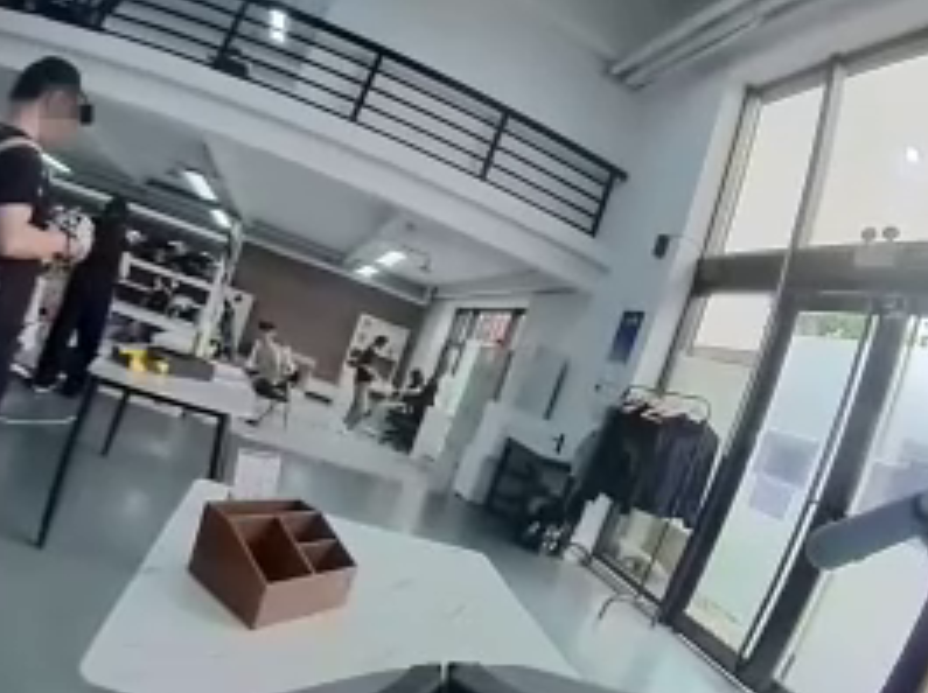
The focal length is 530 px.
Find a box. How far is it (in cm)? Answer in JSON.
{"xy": [267, 547], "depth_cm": 77.1}
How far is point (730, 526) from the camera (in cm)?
318.4
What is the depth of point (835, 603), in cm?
239.7
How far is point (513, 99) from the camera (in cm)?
464.4
